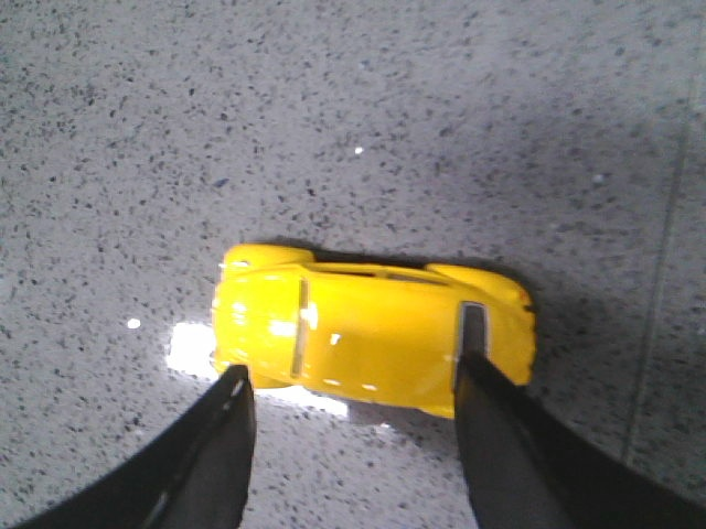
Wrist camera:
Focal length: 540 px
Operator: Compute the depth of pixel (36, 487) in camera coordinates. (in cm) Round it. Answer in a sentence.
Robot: In camera coordinates, pixel (36, 487) has a depth of 21 cm.
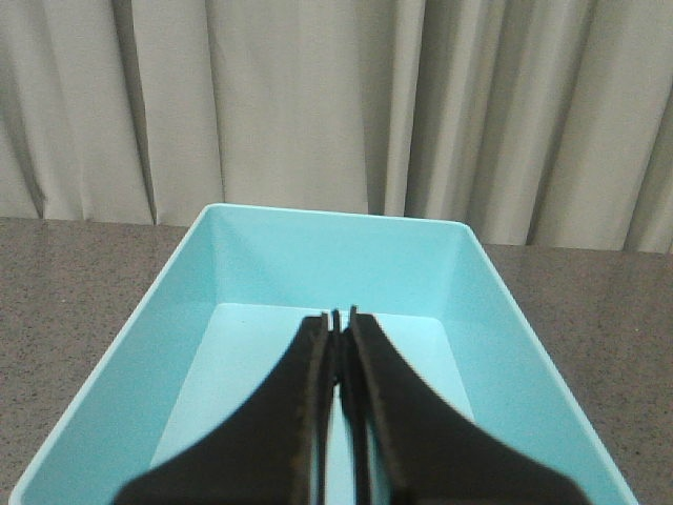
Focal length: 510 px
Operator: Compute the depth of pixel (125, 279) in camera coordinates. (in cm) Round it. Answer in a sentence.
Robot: In camera coordinates, pixel (125, 279) has a depth of 53 cm.
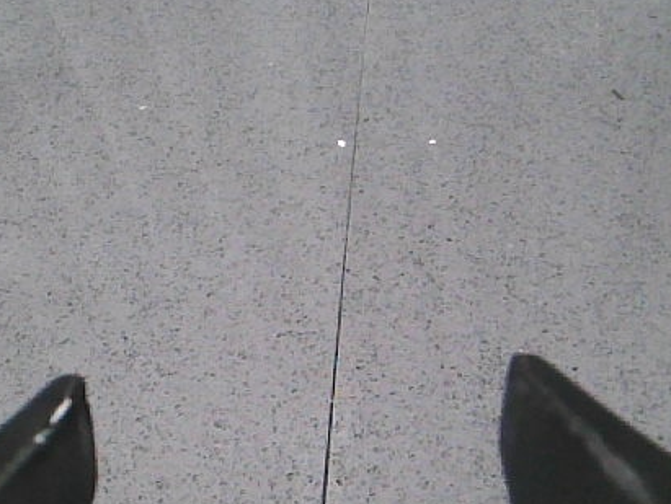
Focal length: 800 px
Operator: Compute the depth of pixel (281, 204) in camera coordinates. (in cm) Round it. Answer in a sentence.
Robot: In camera coordinates, pixel (281, 204) has a depth of 49 cm.
